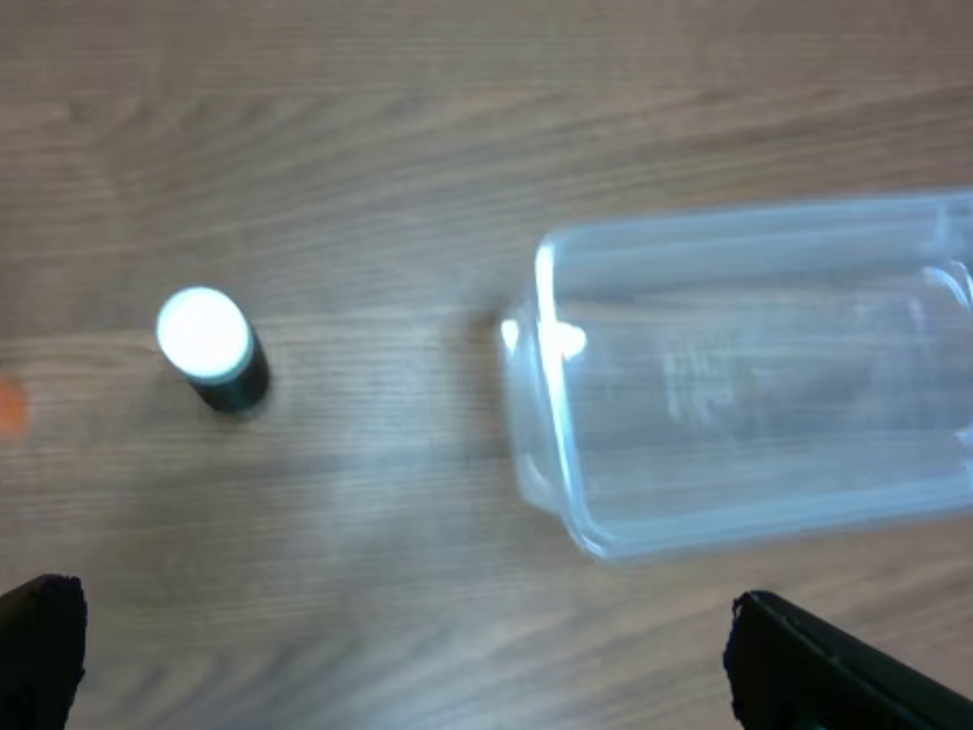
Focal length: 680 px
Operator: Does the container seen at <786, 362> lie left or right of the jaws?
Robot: right
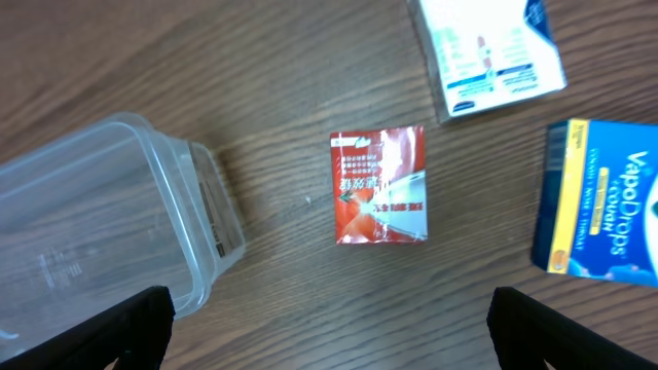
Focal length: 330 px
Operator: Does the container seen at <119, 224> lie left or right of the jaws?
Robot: left
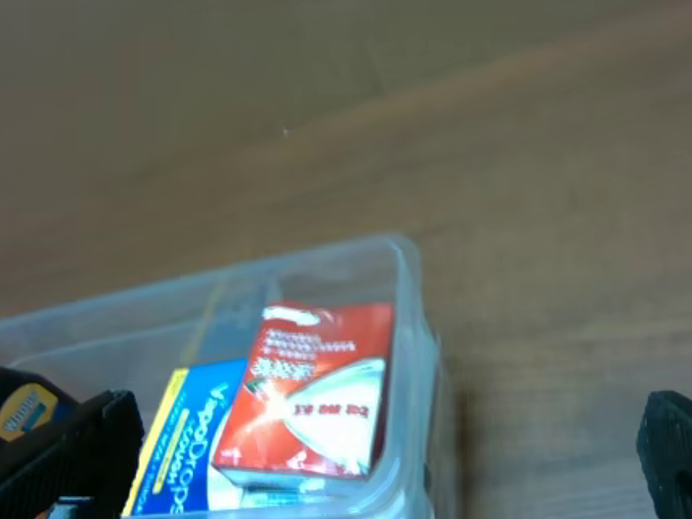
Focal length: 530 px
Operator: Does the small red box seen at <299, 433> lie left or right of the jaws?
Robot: left
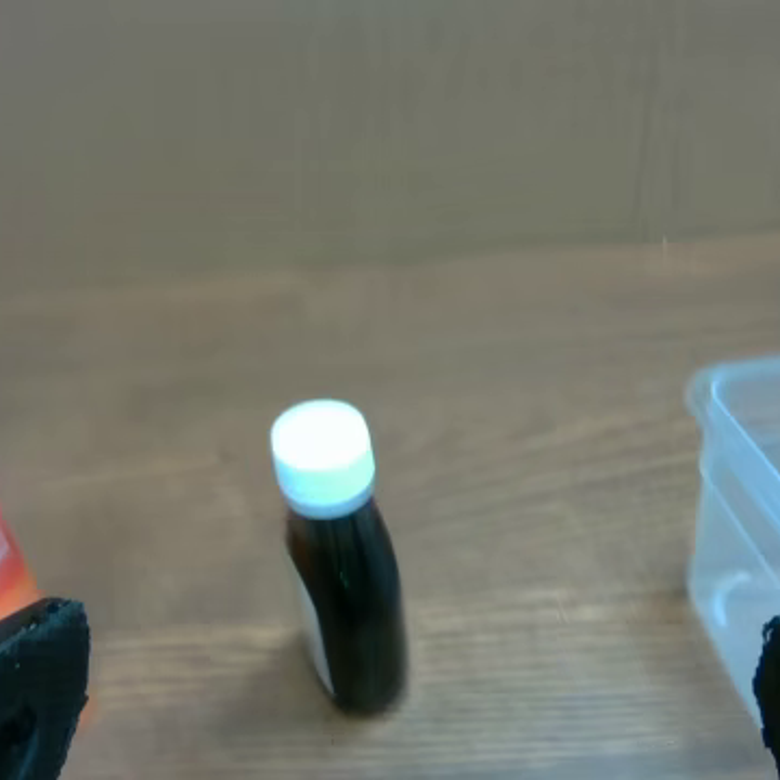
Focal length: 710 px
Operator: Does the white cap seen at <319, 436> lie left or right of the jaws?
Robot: left
